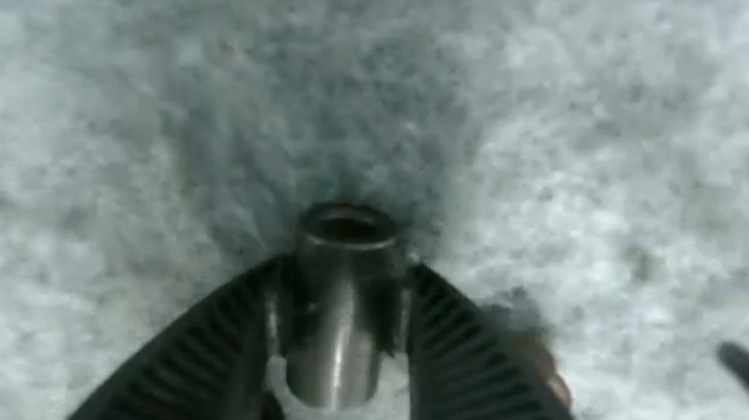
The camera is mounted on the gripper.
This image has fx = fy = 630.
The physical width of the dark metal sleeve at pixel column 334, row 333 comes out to 0.7 inches.
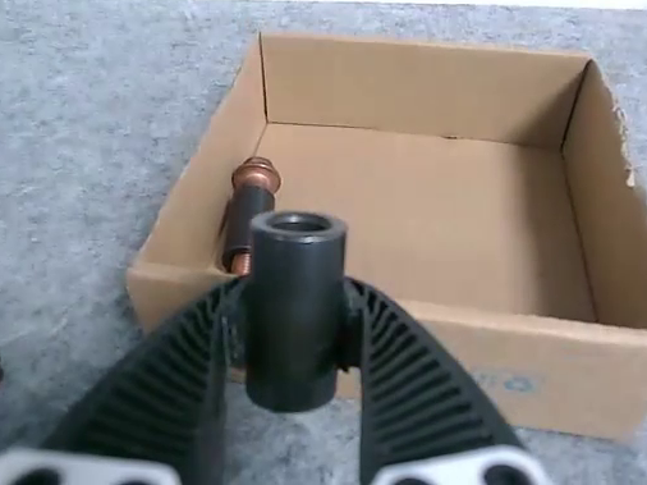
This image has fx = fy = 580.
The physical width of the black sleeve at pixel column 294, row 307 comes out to 0.8 inches.
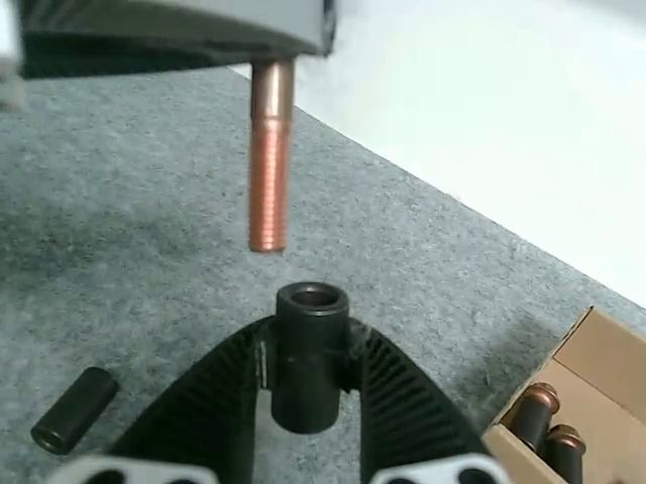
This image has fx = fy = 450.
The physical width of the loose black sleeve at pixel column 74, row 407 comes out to 0.7 inches.
